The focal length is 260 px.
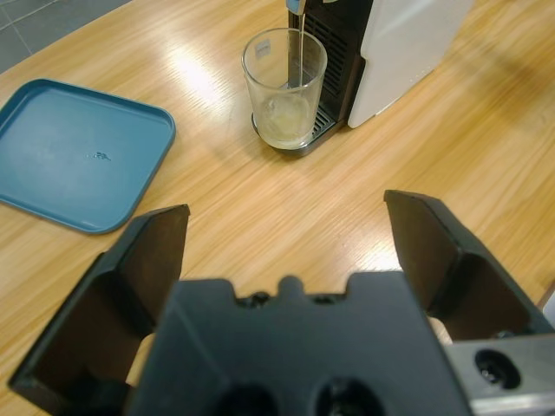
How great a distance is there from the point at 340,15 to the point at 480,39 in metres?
0.32

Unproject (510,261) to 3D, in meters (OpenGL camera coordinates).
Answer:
(0.238, -0.038, -0.267)

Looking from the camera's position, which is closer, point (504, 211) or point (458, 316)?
point (458, 316)

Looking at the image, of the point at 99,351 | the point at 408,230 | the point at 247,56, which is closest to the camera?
the point at 99,351

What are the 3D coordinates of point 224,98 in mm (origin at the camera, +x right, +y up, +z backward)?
(-78, 165, -337)

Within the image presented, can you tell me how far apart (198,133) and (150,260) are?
0.27 metres

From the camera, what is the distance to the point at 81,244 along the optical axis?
0.898 ft

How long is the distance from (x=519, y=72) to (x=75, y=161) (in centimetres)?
60.2

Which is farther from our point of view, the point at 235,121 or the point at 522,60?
the point at 522,60

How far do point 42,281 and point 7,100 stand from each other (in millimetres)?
274

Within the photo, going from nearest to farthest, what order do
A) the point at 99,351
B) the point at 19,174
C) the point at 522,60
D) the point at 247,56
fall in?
1. the point at 99,351
2. the point at 247,56
3. the point at 19,174
4. the point at 522,60

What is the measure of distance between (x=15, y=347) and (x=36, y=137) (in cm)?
24.7

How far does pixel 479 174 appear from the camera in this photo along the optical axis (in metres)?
0.30

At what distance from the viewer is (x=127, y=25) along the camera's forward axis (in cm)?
38.3

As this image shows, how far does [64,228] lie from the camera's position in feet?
0.92

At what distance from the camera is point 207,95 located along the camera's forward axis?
338 millimetres

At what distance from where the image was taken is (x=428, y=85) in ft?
1.13

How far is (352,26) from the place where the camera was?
0.658ft

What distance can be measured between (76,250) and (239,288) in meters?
0.18

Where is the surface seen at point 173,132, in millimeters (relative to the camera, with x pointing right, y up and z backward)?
(-132, 112, -311)

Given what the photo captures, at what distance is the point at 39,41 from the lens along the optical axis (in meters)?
1.41

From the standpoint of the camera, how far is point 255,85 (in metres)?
0.22

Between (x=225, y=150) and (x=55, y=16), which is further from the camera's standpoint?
(x=55, y=16)
